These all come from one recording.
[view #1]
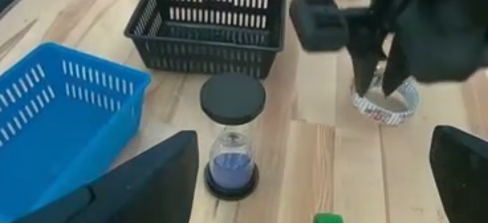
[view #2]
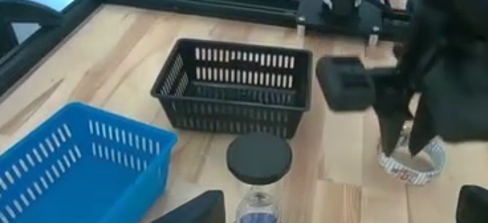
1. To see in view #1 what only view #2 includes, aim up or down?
up
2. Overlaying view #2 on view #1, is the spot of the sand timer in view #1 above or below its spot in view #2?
above
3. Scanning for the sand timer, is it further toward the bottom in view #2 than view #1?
yes
